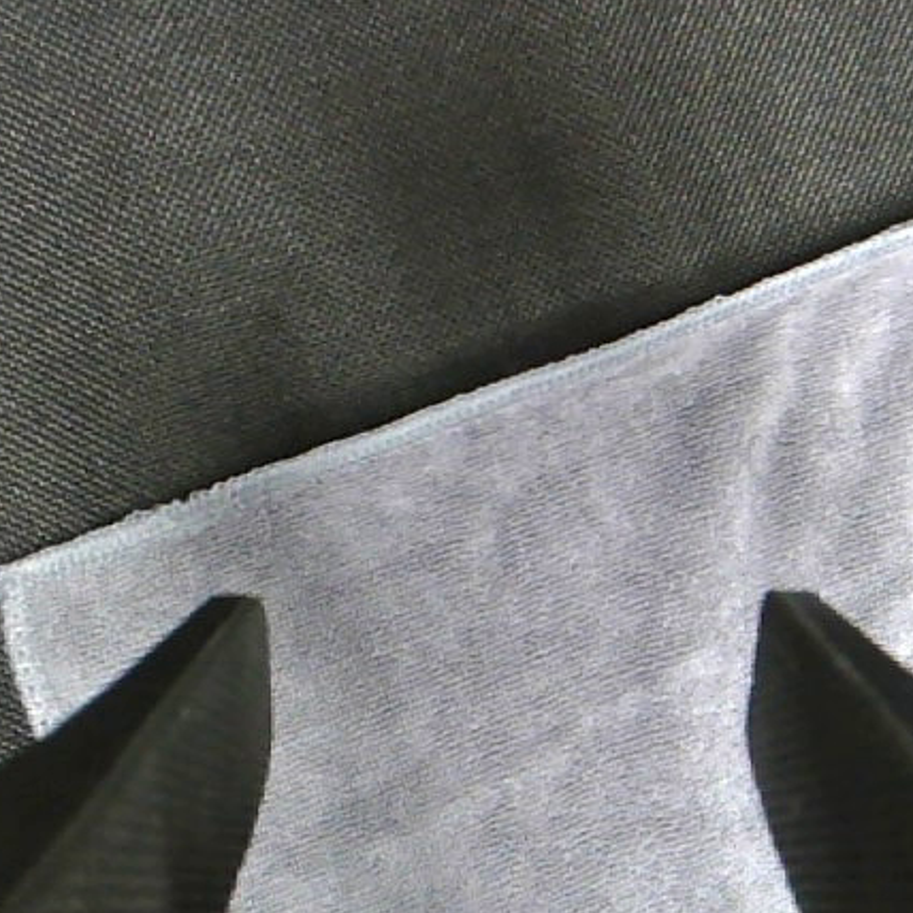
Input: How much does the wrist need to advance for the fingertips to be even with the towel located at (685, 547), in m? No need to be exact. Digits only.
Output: 0.10
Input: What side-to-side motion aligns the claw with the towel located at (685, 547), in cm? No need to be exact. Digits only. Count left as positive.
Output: -4
